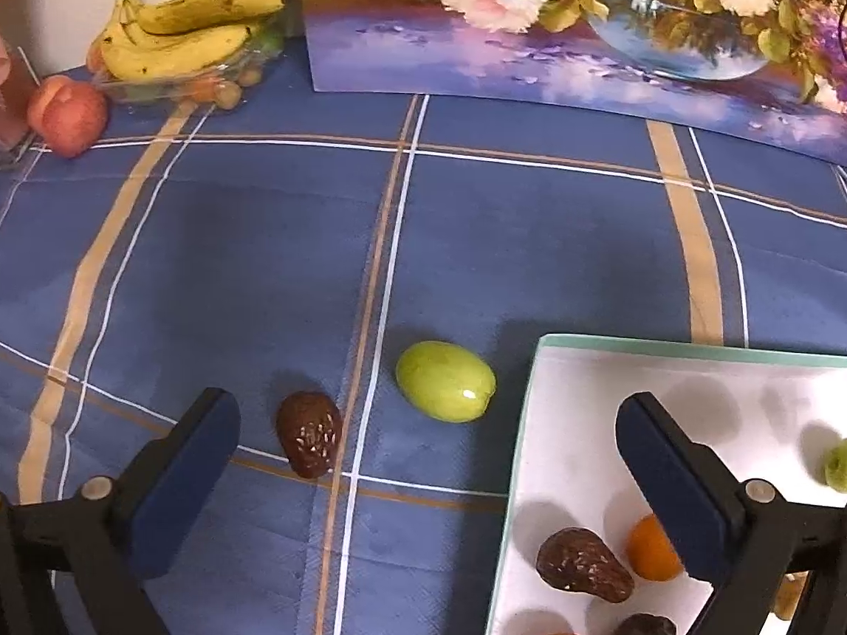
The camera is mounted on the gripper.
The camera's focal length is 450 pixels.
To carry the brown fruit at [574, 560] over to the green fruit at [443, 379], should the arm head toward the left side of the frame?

yes

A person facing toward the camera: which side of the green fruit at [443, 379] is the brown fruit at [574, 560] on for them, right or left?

left

